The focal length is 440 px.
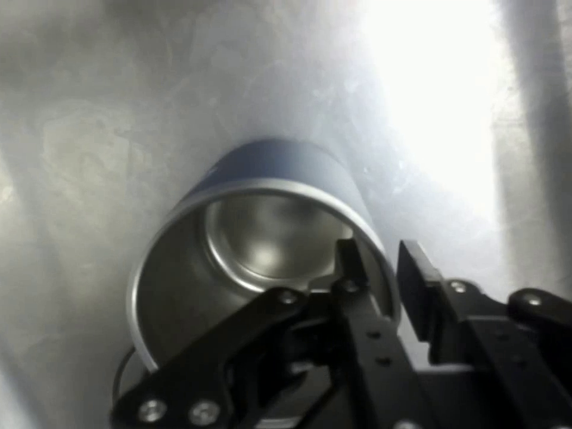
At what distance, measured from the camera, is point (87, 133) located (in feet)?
0.732

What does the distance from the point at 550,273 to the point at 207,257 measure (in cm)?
18.4

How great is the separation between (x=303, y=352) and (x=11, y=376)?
8.74 inches

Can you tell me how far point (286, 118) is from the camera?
217 millimetres

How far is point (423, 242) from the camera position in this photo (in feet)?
0.757

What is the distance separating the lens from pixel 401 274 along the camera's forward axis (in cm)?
16.9

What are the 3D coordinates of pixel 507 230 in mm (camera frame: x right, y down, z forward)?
(118, 9, 227)

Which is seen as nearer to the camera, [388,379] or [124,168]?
[388,379]

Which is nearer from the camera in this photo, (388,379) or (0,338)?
(388,379)

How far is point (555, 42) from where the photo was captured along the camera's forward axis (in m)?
0.202

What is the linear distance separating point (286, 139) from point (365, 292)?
115 mm

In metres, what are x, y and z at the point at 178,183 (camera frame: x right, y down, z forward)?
(-0.055, -0.016, 0.228)

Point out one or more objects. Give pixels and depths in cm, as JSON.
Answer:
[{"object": "blue cup", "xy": [285, 161], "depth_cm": 17.1}, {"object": "sink", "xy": [102, 137], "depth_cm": 22.4}]

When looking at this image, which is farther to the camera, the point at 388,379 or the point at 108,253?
the point at 108,253

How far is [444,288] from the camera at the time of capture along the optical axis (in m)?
0.127

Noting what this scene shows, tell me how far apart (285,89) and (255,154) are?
4.5cm

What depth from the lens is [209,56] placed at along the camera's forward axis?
0.692 ft

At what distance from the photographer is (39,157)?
22.7 centimetres
